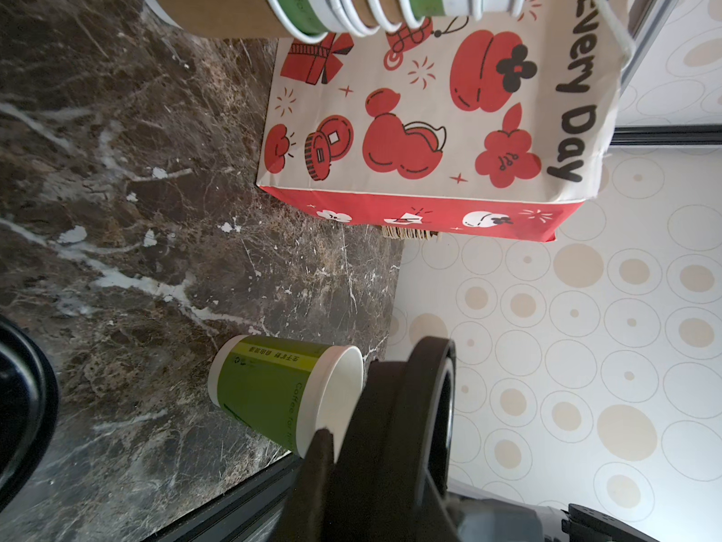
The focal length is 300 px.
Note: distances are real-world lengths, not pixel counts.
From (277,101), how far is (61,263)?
19.8 cm

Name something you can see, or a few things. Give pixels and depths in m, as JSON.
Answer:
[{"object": "black lid", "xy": [408, 422], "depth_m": 0.073}, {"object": "green-sided paper cup", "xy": [267, 394], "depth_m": 0.223}]

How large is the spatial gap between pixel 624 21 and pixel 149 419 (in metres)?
0.369

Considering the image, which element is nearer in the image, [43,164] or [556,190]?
[43,164]

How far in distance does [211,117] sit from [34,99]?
0.100m

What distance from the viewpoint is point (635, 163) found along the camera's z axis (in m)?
0.761

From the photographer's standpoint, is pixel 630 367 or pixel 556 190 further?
pixel 630 367

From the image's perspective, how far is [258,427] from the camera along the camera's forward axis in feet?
0.756

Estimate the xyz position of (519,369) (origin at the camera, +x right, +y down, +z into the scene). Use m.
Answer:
(0.393, 0.229, 0.755)

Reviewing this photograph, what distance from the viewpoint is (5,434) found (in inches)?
5.40

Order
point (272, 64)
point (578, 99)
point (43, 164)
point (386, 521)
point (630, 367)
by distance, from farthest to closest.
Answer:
1. point (630, 367)
2. point (272, 64)
3. point (578, 99)
4. point (43, 164)
5. point (386, 521)

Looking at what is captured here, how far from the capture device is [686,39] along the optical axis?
0.542m

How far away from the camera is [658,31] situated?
1.696 ft

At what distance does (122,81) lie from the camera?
0.166 m

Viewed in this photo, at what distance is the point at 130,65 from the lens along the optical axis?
16.9 cm

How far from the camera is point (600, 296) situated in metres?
0.731

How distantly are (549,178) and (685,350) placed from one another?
780mm

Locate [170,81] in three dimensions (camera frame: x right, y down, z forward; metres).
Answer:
(-0.120, -0.112, 0.191)
